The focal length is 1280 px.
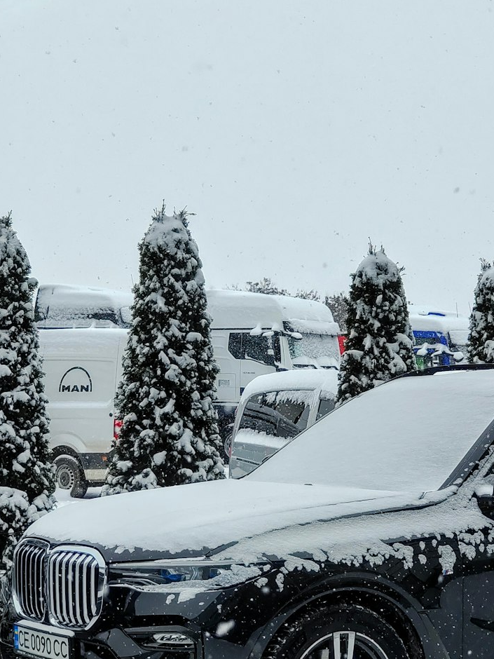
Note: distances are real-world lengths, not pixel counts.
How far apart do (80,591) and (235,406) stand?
2082 cm

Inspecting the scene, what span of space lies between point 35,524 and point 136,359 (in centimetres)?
471

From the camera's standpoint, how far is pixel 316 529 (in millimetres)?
5069

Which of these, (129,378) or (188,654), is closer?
(188,654)

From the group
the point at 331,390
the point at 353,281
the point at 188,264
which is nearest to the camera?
the point at 188,264

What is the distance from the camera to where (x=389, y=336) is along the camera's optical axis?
12.5 meters

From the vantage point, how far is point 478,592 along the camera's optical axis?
522cm

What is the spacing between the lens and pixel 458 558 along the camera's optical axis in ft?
17.1

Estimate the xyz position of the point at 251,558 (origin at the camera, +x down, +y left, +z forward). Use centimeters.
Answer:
(88, -2, 491)

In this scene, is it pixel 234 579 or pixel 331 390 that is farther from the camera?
pixel 331 390

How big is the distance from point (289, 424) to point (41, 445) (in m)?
7.64

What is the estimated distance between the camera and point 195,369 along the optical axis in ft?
34.4

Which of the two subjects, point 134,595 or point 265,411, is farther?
point 265,411

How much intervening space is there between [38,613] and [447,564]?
1737 mm

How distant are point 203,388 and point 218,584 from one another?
576 cm

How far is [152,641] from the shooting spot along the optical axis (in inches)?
190

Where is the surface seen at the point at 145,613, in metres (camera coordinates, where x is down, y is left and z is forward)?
(1.08, 0.39, 4.85)

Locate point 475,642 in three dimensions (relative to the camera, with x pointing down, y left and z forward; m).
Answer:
(1.28, -0.94, 5.20)

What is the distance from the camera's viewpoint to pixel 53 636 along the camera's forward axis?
5178mm

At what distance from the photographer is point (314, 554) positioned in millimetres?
4975

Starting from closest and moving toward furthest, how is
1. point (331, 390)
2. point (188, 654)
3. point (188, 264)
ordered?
point (188, 654) → point (188, 264) → point (331, 390)

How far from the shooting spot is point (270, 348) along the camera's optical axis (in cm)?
2607

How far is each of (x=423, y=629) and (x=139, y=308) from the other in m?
5.85
